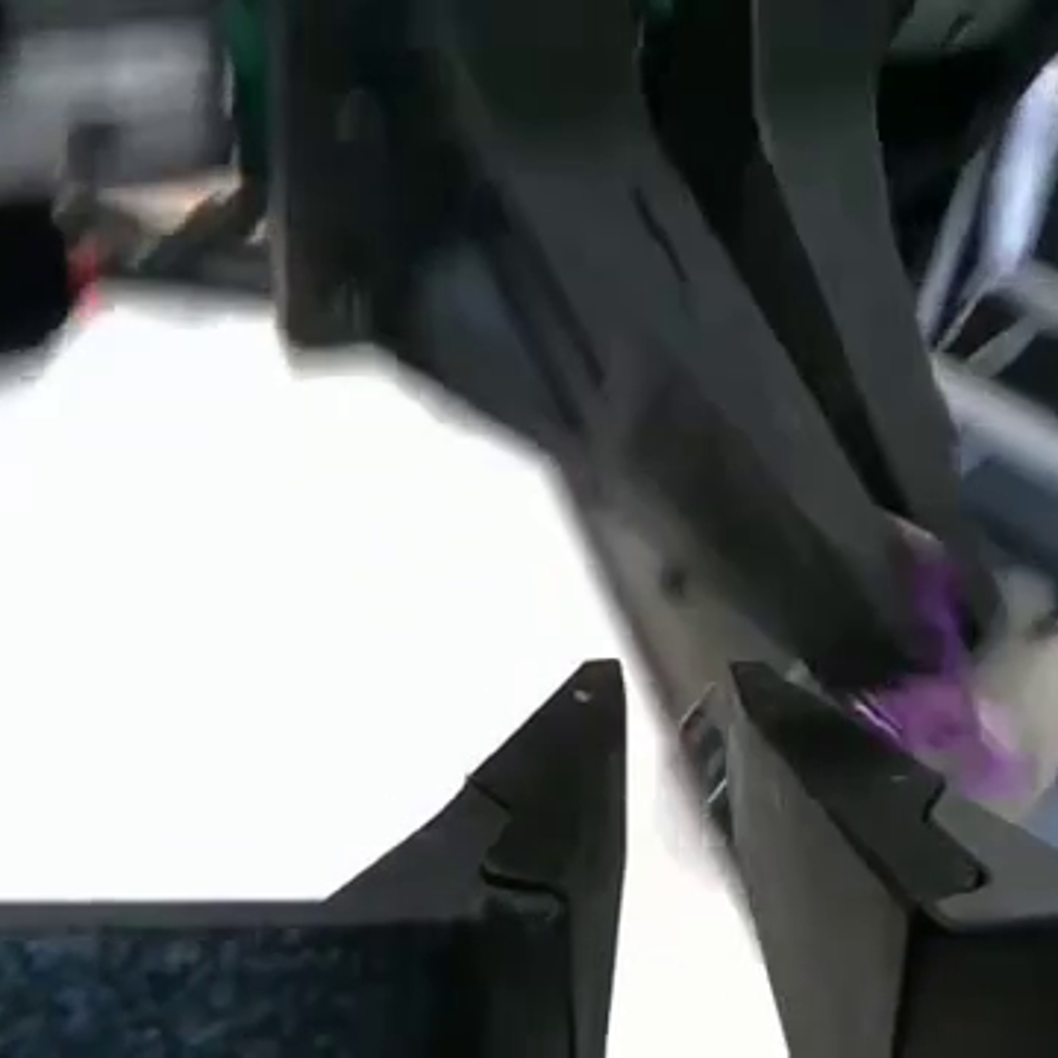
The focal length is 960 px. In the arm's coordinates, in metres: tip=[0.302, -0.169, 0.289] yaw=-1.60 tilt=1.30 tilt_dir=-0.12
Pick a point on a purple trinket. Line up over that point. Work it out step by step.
Purple trinket: pixel (933, 700)
Going straight down, the gripper lands at: (681, 704)
Gap right in the picture ≈ 0.014 m
Gap up in the picture ≈ -0.018 m
Picture right, in the arm's axes = (cos(yaw), sin(yaw)) = (cos(-1.60), sin(-1.60)) = (-0.029, -1.000)
Picture up, in the arm's axes = (-sin(yaw), cos(yaw)) = (1.000, -0.029)
Move = gap right * picture right + gap up * picture up = 0.014 * (-0.029, -1.000) + (-0.018) * (1.000, -0.029) = (-0.018, -0.013) m
New position = tip + move = (0.302, -0.169) + (-0.018, -0.013) = (0.284, -0.182) m
Length of the move = sqrt((-0.018)^2 + (-0.013)^2) = 0.022 m
Lined up before moving (within 0.02 m)? 0.022 >= 0.02, so no
